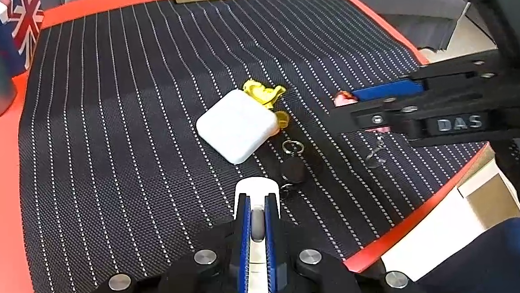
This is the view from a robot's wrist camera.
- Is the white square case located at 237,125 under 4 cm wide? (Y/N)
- N
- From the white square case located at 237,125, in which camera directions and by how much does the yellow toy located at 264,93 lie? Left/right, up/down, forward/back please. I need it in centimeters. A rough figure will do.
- 2 cm to the right / 3 cm up / 2 cm forward
